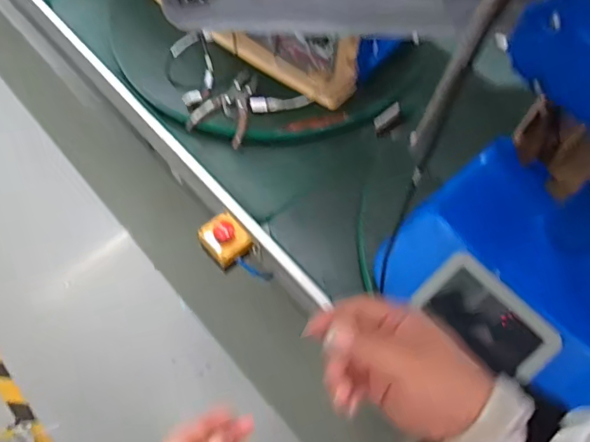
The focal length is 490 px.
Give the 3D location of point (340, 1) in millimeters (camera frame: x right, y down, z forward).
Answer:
(44, -215, 476)

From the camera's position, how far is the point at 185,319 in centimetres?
140.4

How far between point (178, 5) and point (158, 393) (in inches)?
43.97

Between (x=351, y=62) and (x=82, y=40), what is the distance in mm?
634

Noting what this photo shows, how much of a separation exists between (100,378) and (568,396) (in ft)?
3.669

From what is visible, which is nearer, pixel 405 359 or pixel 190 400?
pixel 405 359

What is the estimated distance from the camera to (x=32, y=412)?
1251 mm

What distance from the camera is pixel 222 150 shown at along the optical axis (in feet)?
3.094

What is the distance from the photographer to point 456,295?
1.276 meters

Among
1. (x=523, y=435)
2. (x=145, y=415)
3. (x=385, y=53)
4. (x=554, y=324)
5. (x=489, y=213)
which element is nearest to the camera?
(x=523, y=435)

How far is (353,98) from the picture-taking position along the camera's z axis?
96.1 cm

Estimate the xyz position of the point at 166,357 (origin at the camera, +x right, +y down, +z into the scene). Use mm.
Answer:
(-360, 383, 1362)

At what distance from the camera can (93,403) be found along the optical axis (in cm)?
127.7

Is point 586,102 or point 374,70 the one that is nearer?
point 586,102

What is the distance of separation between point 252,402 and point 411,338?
1065 mm

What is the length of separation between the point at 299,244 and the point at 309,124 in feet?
0.801

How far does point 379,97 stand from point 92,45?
641 millimetres

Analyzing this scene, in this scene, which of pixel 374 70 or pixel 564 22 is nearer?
pixel 564 22

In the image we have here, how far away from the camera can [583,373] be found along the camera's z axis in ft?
2.259

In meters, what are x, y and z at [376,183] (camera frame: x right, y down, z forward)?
(0.135, -0.061, 0.802)

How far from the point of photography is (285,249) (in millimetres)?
892

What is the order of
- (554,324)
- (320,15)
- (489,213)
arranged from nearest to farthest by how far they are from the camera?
(320,15) → (554,324) → (489,213)

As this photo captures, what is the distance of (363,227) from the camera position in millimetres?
825
